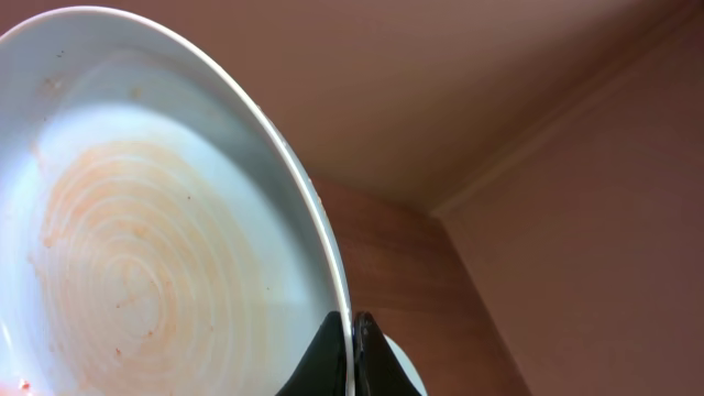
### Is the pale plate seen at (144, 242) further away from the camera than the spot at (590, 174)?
no

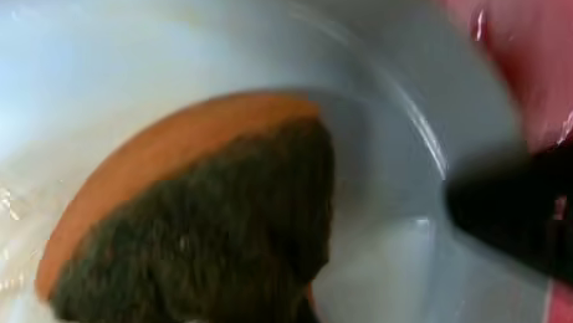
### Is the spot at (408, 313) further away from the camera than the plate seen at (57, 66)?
yes

